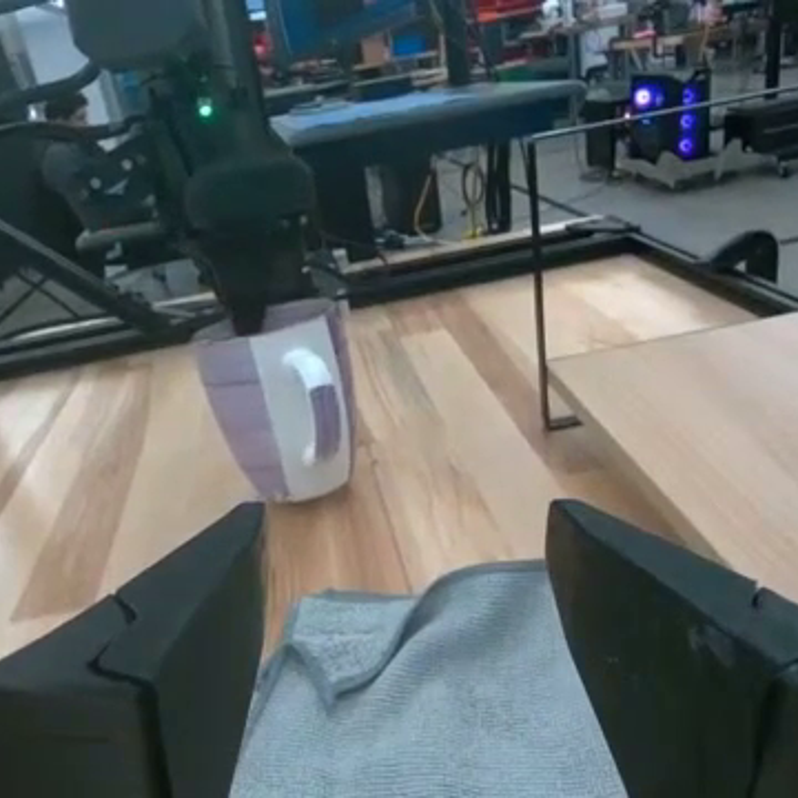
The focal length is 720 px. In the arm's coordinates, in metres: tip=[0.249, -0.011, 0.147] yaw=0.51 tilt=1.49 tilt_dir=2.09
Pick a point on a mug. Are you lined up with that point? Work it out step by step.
Mug: at (284, 404)
Going straight down, the gripper lands: below the picture
Error right in the picture ≈ -0.054 m
Error up in the picture ≈ 0.255 m
Picture right, in the arm's axes = (cos(yaw), sin(yaw)) = (cos(0.51), sin(0.51)) = (0.873, 0.488)
Picture up, in the arm's axes = (-sin(yaw), cos(yaw)) = (-0.488, 0.873)
Move = error right * picture right + error up * picture up = -0.054 * (0.873, 0.488) + 0.255 * (-0.488, 0.873) = (-0.172, 0.196) m
Target = tip + move = (0.249, -0.011) + (-0.172, 0.196) = (0.077, 0.185) m
Length of the move = sqrt((-0.172)^2 + 0.196^2) = 0.261 m
Lined up (within 0.02 m)? 0.261 >= 0.02, so no
